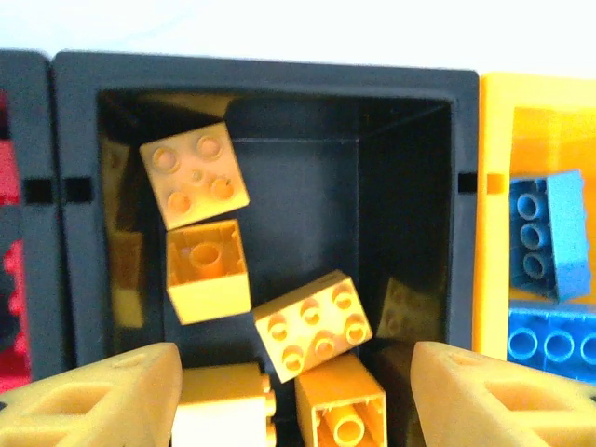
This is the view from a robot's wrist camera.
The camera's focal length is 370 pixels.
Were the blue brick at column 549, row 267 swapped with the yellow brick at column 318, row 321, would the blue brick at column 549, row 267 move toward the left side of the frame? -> yes
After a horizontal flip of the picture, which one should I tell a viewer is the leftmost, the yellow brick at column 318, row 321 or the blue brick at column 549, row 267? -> the blue brick
